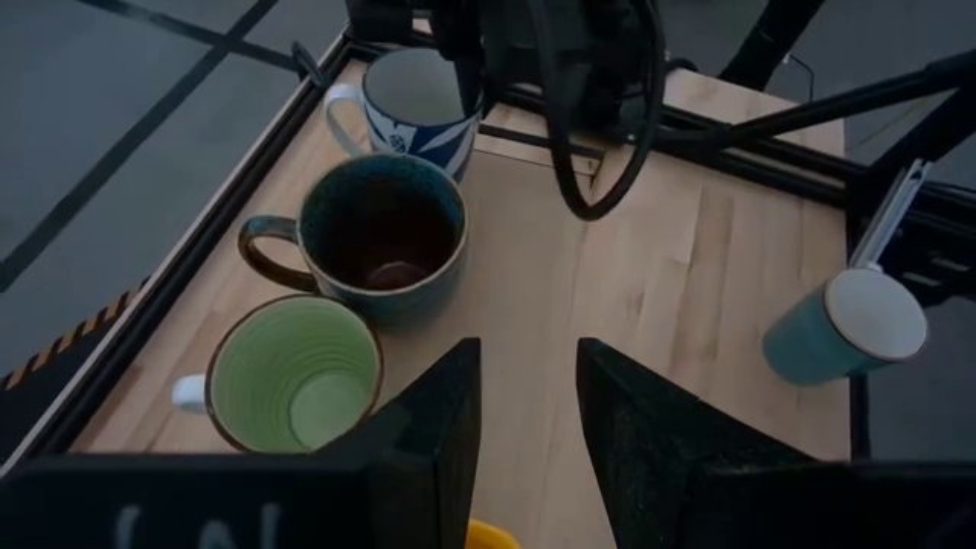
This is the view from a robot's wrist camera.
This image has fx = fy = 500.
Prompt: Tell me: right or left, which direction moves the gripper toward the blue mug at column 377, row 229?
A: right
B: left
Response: B

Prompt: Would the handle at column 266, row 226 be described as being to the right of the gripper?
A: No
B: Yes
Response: A

